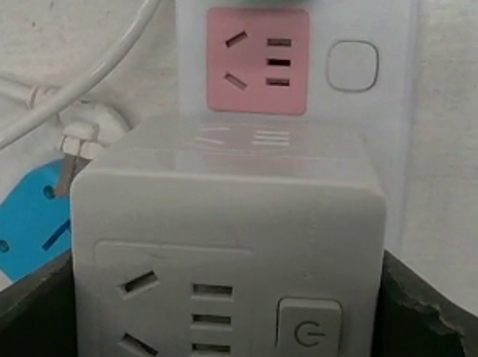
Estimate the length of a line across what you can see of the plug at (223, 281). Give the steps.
Actual size ≈ 5.7 cm
Edges: (75, 272), (378, 291)
Size in pixels = √((378 - 75)² + (291 - 272)²) = 304 px
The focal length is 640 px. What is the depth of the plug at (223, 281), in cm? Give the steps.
Distance from the camera = focal length × actual size / size in pixels = 640 × 5.7 / 304 = 12.0 cm
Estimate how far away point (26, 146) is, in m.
0.27
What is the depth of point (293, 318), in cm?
11.8
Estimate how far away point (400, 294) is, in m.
0.11
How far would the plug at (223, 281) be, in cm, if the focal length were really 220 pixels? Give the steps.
Distance from the camera = focal length × actual size / size in pixels = 220 × 5.7 / 304 = 4.1 cm
